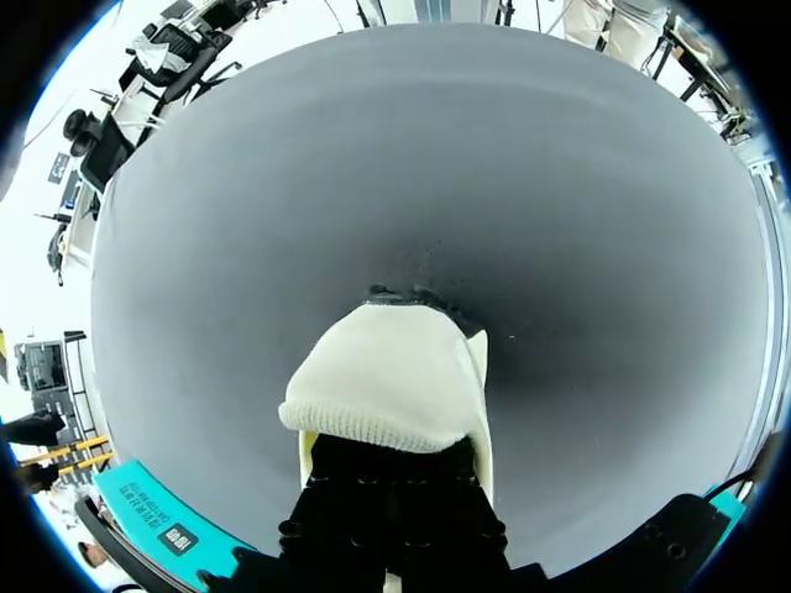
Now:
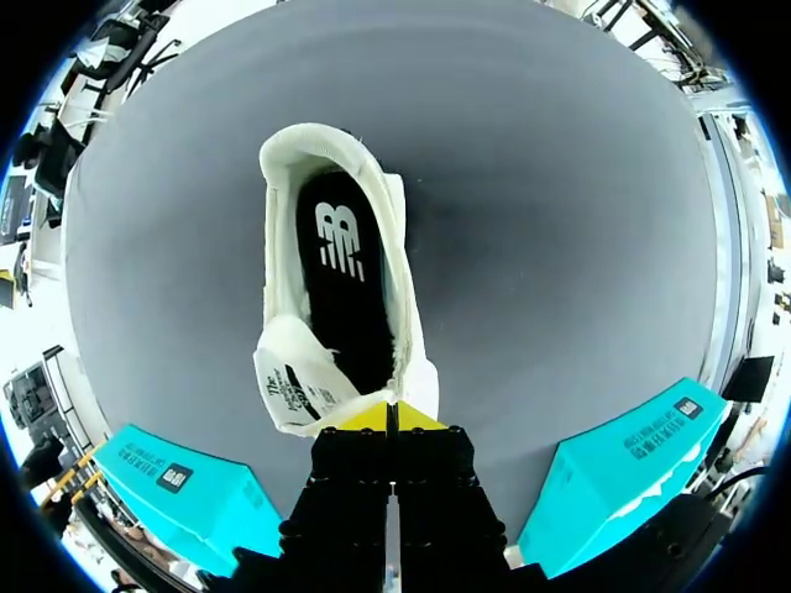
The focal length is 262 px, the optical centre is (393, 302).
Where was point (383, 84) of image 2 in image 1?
[474, 174]
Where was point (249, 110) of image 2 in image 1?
[288, 181]
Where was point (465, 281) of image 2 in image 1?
[537, 455]
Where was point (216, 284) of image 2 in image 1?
[240, 401]
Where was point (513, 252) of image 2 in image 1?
[595, 422]
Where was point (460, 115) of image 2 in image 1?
[570, 237]
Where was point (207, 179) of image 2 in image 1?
[232, 268]
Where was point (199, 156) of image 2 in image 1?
[225, 231]
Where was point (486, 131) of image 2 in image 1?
[597, 263]
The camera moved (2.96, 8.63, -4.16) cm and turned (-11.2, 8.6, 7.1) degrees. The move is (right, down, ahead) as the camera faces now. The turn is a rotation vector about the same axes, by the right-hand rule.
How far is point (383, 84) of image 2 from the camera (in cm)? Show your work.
In image 1: (474, 174)
Lens distortion: too large to triangulate
Depth ~ 18.6 cm
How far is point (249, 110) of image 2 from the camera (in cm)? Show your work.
In image 1: (288, 181)
Lens distortion: too large to triangulate
Depth ~ 18.9 cm
